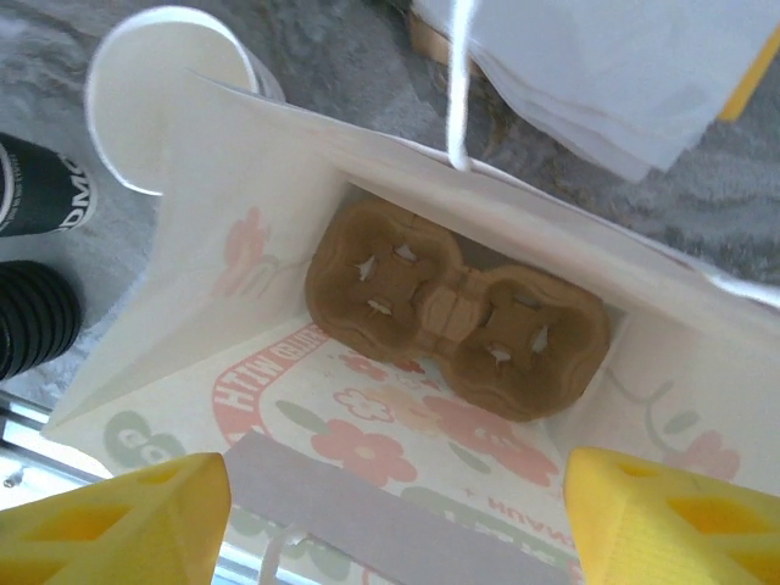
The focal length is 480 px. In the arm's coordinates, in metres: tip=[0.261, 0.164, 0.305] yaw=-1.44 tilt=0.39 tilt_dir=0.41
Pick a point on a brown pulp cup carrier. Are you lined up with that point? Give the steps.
Brown pulp cup carrier: at (516, 335)
Where the gripper would land: (433, 322)
Offset right in the picture: about 0.063 m
Offset up in the picture: about -0.017 m
Picture right, in the arm's axes = (cos(yaw), sin(yaw)) = (cos(-1.44), sin(-1.44)) = (0.130, -0.991)
Picture up, in the arm's axes = (-sin(yaw), cos(yaw)) = (0.991, 0.130)
Move = offset right * picture right + offset up * picture up = 0.063 * (0.130, -0.991) + (-0.017) * (0.991, 0.130) = (-0.009, -0.065) m
Target = tip + move = (0.261, 0.164) + (-0.009, -0.065) = (0.252, 0.099) m
Distance to move = sqrt((-0.009)^2 + (-0.065)^2) = 0.066 m
Lined up (within 0.02 m)? 0.066 >= 0.02, so no
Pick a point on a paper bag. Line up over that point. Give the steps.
Paper bag: at (215, 356)
Where the gripper would land: (433, 322)
Offset right in the picture: about -0.096 m
Offset up in the picture: about 0.000 m
Picture right, in the arm's axes = (cos(yaw), sin(yaw)) = (cos(-1.44), sin(-1.44)) = (0.130, -0.991)
Picture up, in the arm's axes = (-sin(yaw), cos(yaw)) = (0.991, 0.130)
Move = offset right * picture right + offset up * picture up = -0.096 * (0.130, -0.991) + 0.000 * (0.991, 0.130) = (-0.012, 0.095) m
Target = tip + move = (0.261, 0.164) + (-0.012, 0.095) = (0.249, 0.259) m
Distance to move = sqrt((-0.012)^2 + 0.095^2) = 0.096 m
Lined up before the move (within 0.02 m)? 0.096 >= 0.02, so no
